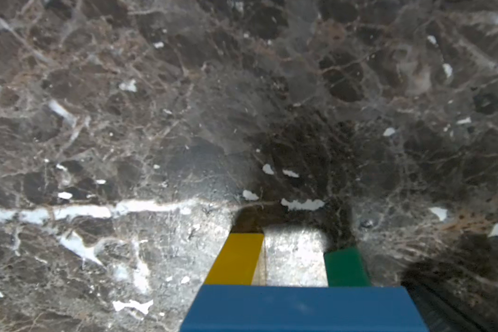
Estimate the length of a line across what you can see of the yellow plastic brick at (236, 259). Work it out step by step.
Physical size ~ 1.6 cm
Edge pixels: (218, 254), (257, 265)
Size in the image = sqrt((257 - 218)**2 + (265 - 254)**2) = 41 px
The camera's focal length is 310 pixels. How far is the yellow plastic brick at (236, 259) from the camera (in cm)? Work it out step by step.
Depth = focal length * physical size / size in the image = 310 * 1.6 / 41 = 12.1 cm
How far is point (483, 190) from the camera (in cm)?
13.2
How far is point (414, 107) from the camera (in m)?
0.12
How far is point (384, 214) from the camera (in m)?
0.13
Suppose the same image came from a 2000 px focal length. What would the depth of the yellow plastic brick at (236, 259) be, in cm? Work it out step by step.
Depth = focal length * physical size / size in the image = 2000 * 1.6 / 41 = 78.0 cm
